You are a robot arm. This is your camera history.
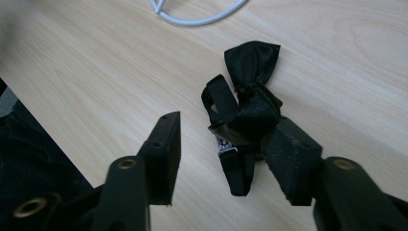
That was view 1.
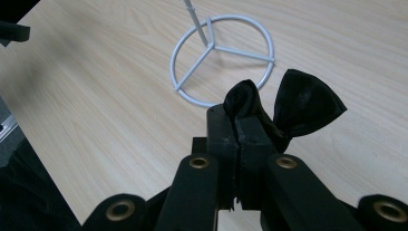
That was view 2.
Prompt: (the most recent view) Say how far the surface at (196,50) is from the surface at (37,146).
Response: They're about 27.0 cm apart.

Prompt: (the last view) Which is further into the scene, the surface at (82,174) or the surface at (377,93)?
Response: The surface at (82,174) is further.

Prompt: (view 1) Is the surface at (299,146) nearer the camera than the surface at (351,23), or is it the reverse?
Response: That's the surface at (299,146).

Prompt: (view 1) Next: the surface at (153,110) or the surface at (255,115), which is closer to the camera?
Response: the surface at (255,115)

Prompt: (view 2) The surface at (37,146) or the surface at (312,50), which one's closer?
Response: It's the surface at (312,50).

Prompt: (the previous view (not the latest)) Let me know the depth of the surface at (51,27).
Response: About 29.9 cm from the camera.

